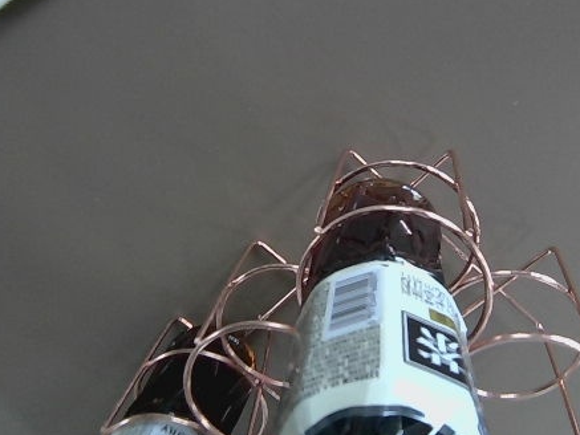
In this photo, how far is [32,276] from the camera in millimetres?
431

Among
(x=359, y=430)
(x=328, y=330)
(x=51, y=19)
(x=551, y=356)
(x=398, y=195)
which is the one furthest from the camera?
(x=551, y=356)

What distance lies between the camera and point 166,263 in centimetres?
41.5

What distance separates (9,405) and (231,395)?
0.671 ft

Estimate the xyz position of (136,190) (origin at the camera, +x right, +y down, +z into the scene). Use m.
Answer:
(-0.097, -0.017, 0.394)

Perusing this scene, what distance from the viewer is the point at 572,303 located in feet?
1.289

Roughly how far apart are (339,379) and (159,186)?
256mm

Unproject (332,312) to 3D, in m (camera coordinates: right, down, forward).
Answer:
(0.013, 0.030, 0.194)

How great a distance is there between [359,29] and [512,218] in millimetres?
150

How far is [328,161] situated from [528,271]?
14.8 centimetres

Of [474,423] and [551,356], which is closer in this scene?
[474,423]

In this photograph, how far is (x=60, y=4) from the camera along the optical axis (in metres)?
0.349

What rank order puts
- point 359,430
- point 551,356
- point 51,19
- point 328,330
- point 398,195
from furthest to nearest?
1. point 551,356
2. point 51,19
3. point 398,195
4. point 328,330
5. point 359,430

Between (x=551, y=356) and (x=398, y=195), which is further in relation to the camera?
(x=551, y=356)

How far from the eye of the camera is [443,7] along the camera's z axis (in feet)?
1.070

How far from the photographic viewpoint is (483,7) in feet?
1.062

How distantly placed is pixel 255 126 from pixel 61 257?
0.538ft

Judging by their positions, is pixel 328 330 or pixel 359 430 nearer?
pixel 359 430

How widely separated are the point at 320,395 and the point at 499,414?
12.91 inches

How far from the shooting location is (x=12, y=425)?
1.613ft

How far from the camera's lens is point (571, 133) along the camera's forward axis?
34.7 centimetres

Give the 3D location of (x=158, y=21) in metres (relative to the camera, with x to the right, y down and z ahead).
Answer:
(-0.074, -0.111, 0.347)

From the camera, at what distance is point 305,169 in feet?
1.231
